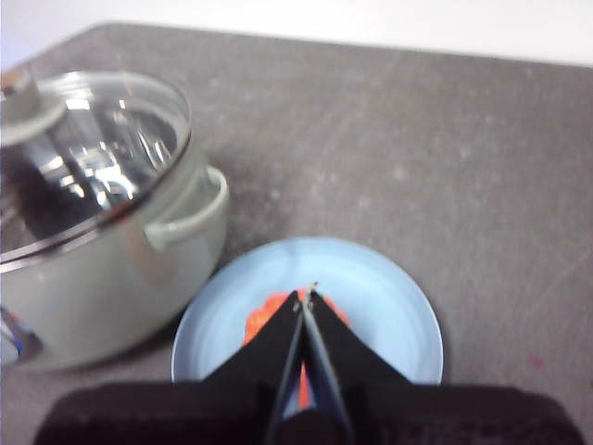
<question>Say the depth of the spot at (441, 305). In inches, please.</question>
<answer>The camera is 14.0 inches from the spot at (441, 305).</answer>
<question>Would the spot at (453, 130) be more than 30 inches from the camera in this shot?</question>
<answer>No</answer>
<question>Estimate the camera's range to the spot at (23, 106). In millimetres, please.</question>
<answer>About 288 millimetres.</answer>
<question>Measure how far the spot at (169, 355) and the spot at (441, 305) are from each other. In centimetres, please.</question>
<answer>My estimate is 23.1 centimetres.</answer>
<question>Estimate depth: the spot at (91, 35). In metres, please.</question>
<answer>It's roughly 0.897 metres from the lens.</answer>
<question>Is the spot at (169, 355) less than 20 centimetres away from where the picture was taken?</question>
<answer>No</answer>
